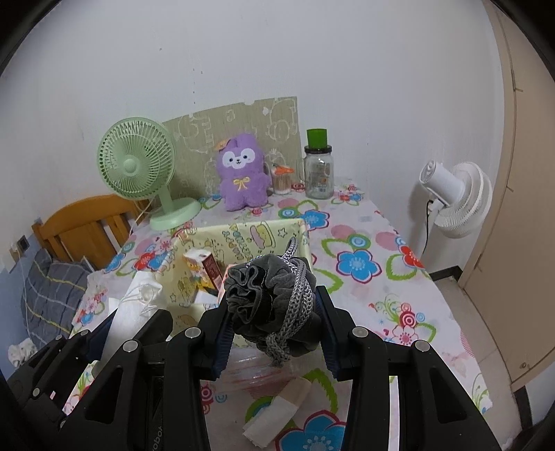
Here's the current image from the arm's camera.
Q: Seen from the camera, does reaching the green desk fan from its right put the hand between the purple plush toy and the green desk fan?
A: yes
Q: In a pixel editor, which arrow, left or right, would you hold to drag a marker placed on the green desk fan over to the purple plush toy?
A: right
